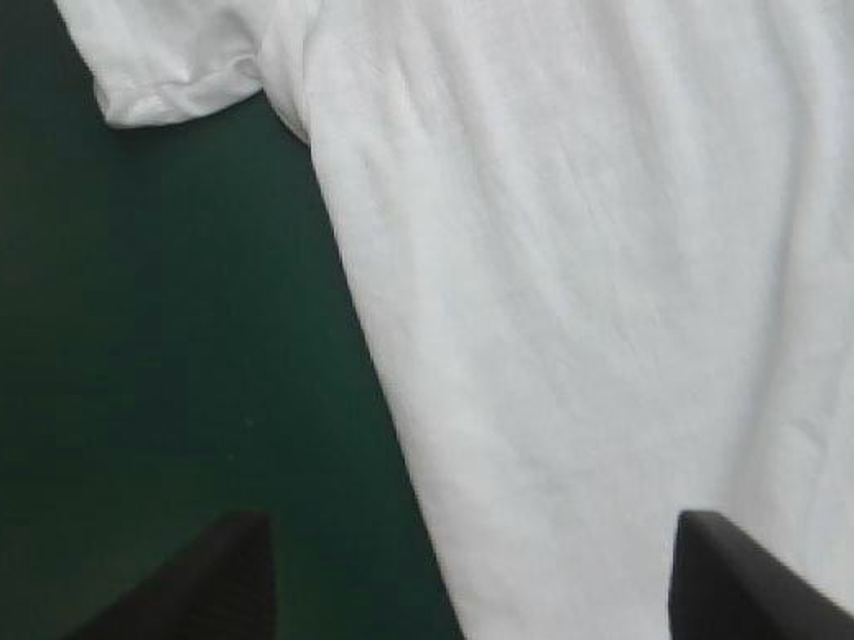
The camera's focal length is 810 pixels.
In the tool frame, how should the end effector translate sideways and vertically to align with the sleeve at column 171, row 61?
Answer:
Left: 10.7 cm / up: 6.6 cm.
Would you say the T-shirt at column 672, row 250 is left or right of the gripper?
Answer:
Right.
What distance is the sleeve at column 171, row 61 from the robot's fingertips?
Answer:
24.8 cm.
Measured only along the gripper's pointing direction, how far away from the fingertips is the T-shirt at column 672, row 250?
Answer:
16.8 cm.
